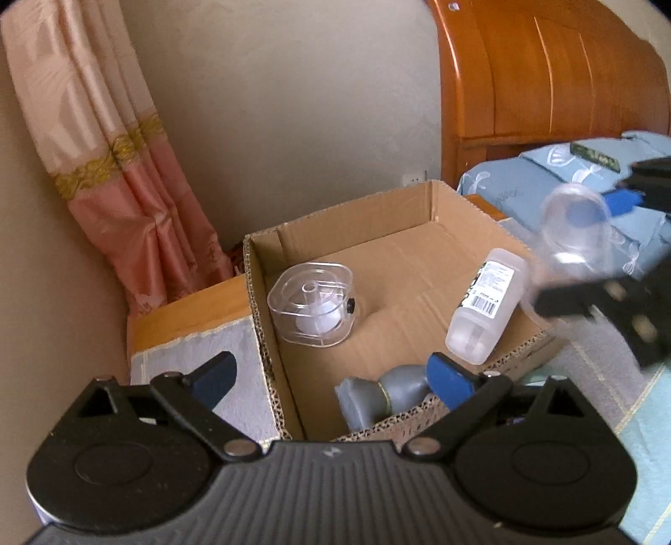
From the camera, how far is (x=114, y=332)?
53.4cm

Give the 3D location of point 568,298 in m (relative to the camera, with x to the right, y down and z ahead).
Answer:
(0.102, 0.007, 0.107)

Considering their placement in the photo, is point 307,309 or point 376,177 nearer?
point 307,309

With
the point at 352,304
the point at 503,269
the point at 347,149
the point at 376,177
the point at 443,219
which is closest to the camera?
the point at 503,269

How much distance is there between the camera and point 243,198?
2.809 ft

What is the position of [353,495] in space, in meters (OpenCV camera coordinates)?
(0.004, 0.036, 0.044)

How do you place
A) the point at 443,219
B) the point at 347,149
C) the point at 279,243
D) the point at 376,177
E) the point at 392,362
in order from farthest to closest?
the point at 376,177 → the point at 347,149 → the point at 443,219 → the point at 279,243 → the point at 392,362

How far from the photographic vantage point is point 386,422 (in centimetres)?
16.8

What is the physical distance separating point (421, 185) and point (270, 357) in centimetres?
27.7

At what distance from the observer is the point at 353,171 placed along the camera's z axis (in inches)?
35.05

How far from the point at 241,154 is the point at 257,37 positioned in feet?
1.073

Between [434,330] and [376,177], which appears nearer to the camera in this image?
[434,330]

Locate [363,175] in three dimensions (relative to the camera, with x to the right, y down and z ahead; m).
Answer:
(0.096, -0.323, 0.906)

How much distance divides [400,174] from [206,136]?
1.936 ft

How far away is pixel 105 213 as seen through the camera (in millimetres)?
445

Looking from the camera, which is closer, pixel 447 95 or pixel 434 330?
pixel 434 330

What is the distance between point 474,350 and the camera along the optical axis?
22.4 cm

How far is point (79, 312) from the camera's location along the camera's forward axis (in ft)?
1.412

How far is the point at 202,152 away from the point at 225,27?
34.7cm

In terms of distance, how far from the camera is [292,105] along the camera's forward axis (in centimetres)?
71.8

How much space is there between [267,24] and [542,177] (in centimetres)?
79.7

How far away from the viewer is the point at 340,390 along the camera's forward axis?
20.6cm

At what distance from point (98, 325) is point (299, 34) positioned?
80.0cm
